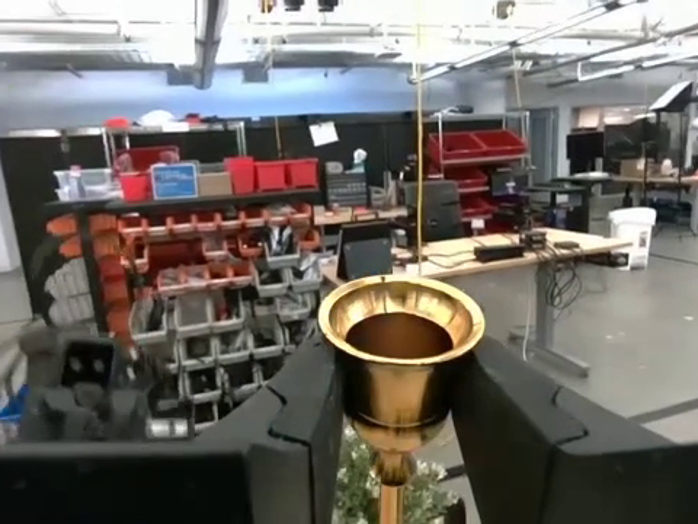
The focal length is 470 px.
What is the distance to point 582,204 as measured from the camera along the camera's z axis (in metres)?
4.920

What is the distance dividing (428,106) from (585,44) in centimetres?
193.2

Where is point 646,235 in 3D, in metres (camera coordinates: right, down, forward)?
(3.106, -0.281, 4.866)

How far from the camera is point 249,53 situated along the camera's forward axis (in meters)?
5.276

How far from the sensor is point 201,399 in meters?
2.247

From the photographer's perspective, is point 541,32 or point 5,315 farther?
point 541,32

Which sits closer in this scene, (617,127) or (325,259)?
(325,259)

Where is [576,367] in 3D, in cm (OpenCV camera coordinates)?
(139.4, 64.6, 285.4)

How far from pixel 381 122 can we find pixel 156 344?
377.2 centimetres

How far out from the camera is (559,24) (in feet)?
15.764

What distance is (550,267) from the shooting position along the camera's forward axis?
287.0 centimetres

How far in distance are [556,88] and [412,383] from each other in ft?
21.257

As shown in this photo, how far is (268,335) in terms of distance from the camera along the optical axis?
8.258ft

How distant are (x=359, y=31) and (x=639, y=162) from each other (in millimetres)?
3541

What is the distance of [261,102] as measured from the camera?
5589 mm

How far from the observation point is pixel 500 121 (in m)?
5.710

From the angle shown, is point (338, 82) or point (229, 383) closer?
point (229, 383)

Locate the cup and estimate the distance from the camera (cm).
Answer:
(388, 422), 8.7 cm
